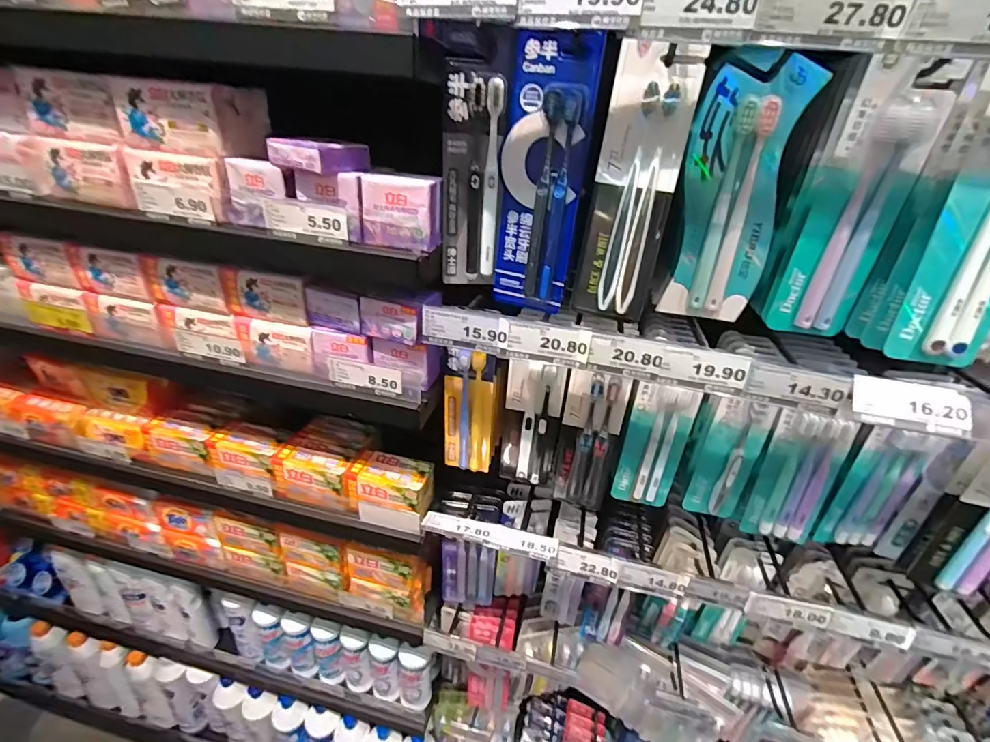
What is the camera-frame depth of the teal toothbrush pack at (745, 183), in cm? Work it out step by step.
Edge pixels: (780, 49), (685, 316)
True size parallel to the image plane ≈ 25.8 cm
Apparent size = √((780 - 685)² + (316 - 49)²) = 283 px
Focal length ≈ 460 px
Depth = focal length · true size / apparent size = 460 · 25.8 / 283 = 41.9 cm
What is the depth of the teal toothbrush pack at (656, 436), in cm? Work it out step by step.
Edge pixels: (671, 385), (638, 504)
True size parallel to the image plane ≈ 15.0 cm
Apparent size = √((671 - 638)² + (504 - 385)²) = 123 px
Depth = focal length · true size / apparent size = 460 · 15.0 / 123 = 56.1 cm
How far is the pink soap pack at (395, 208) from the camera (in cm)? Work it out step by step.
Edge pixels: (361, 212), (441, 212)
True size parallel to the image plane ≈ 7.9 cm
Apparent size = 441 - 361 = 80 px
Depth = focal length · true size / apparent size = 460 · 7.9 / 80 = 45.4 cm
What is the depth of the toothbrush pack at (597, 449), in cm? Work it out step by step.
Edge pixels: (606, 372), (574, 505)
True size parallel to the image plane ≈ 16.6 cm
Apparent size = √((606 - 574)² + (505 - 372)²) = 137 px
Depth = focal length · true size / apparent size = 460 · 16.6 / 137 = 55.7 cm
